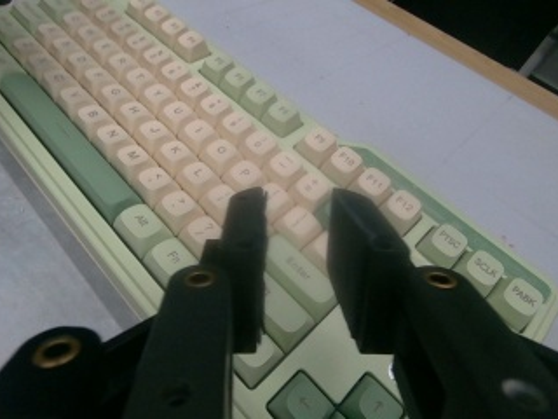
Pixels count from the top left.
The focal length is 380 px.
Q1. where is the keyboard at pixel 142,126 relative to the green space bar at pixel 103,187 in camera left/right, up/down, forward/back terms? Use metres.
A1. 0.010 to the right, 0.034 up and 0.025 forward

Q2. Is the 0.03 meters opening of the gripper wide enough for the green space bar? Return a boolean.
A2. True

